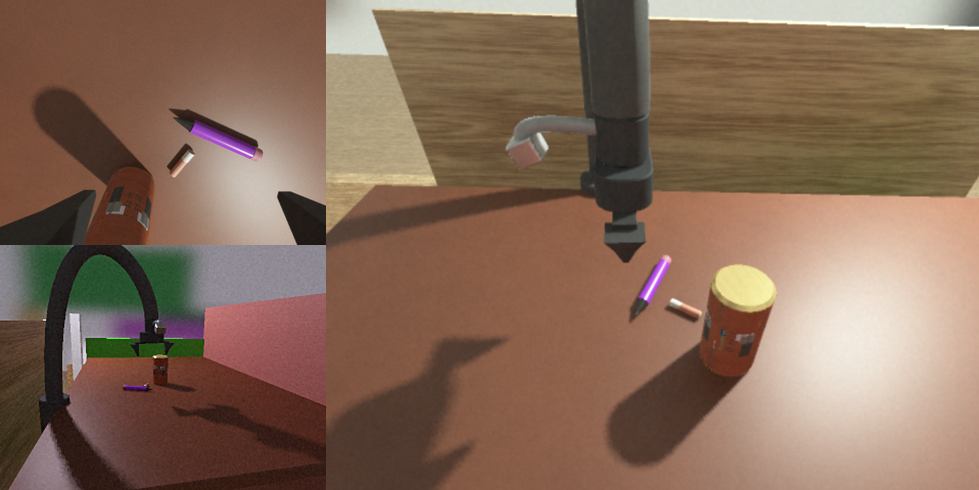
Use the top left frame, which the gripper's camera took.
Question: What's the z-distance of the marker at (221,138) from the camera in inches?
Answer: The camera is 9.4 in from the marker at (221,138).

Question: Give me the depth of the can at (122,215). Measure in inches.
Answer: 8.1 in.

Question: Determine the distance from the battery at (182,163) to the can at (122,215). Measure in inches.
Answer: Around 3.8 in.

